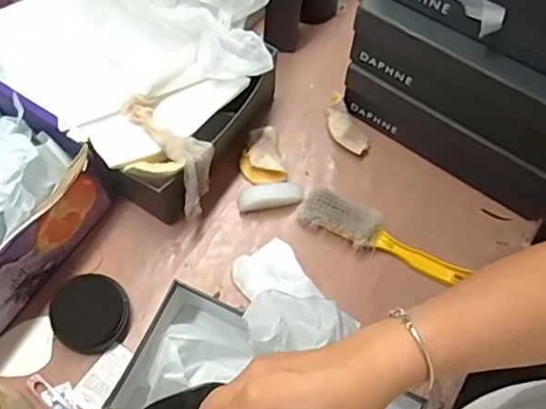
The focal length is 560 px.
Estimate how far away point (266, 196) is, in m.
0.734
